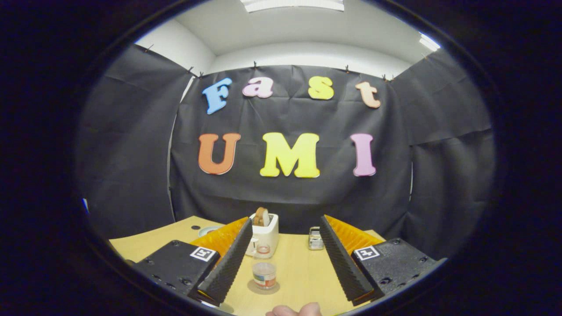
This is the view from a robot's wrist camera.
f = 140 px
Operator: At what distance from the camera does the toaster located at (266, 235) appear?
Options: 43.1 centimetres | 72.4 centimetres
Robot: 43.1 centimetres
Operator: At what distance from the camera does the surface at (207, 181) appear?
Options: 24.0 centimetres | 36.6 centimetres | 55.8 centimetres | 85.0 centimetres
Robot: 85.0 centimetres
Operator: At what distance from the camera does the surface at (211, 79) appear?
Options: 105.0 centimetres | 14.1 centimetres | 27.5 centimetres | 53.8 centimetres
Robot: 105.0 centimetres
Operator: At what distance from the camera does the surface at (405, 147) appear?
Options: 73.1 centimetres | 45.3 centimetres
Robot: 73.1 centimetres
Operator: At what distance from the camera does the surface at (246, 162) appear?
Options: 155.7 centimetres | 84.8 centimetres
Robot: 84.8 centimetres
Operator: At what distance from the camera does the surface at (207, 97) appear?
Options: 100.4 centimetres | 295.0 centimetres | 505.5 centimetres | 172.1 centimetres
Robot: 100.4 centimetres
